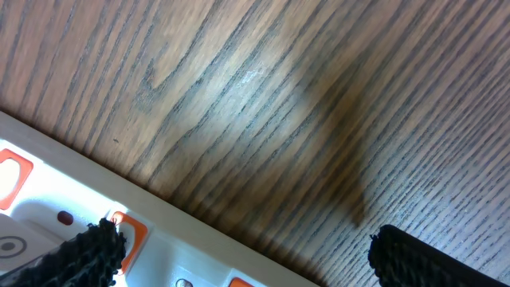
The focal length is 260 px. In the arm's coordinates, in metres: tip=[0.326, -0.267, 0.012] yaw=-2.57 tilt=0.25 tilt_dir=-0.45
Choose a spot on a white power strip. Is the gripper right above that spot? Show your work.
White power strip: pixel (59, 187)
Where the gripper would land: (258, 212)
Offset right in the image ~ -0.078 m
Offset up in the image ~ 0.015 m
Image right, in the arm's axes = (cos(yaw), sin(yaw)) = (cos(-2.57), sin(-2.57)) = (-0.841, -0.541)
Image up, in the arm's axes = (-sin(yaw), cos(yaw)) = (0.541, -0.841)
Move = offset right * image right + offset up * image up = -0.078 * (-0.841, -0.541) + 0.015 * (0.541, -0.841) = (0.074, 0.030) m
New position = tip + move = (0.326, -0.267) + (0.074, 0.030) = (0.400, -0.237) m
Distance to move = sqrt(0.074**2 + 0.030**2) = 0.080 m
Lined up (within 0.02 m)? 0.080 >= 0.02, so no
